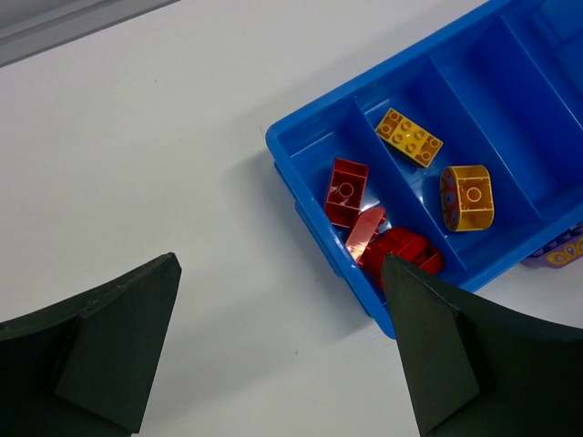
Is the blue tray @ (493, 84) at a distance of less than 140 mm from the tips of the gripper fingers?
No
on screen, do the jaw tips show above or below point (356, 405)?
Above
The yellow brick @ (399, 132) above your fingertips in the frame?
Yes
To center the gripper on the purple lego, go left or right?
Right
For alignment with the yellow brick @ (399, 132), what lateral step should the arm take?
Right: 112 mm
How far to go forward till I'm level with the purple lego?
108 mm
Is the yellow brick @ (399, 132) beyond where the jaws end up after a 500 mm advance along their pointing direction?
No
